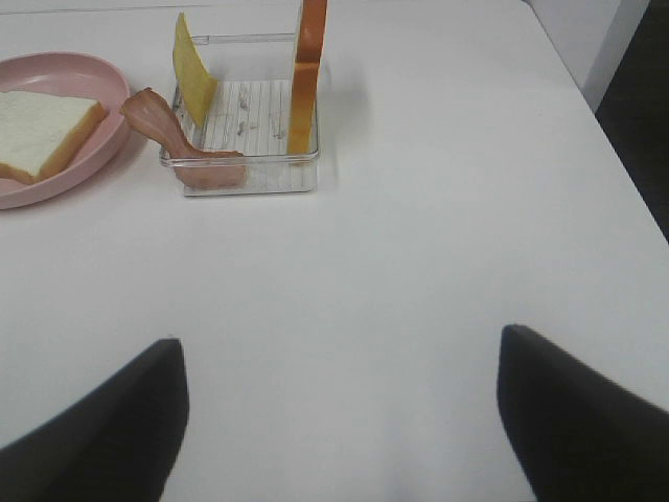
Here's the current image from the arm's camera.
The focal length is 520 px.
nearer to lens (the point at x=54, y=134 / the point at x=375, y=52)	The point at x=54, y=134
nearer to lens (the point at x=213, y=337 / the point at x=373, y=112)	The point at x=213, y=337
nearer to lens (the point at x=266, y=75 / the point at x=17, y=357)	The point at x=17, y=357
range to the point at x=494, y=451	32.7 cm
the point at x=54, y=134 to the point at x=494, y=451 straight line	44.5 cm
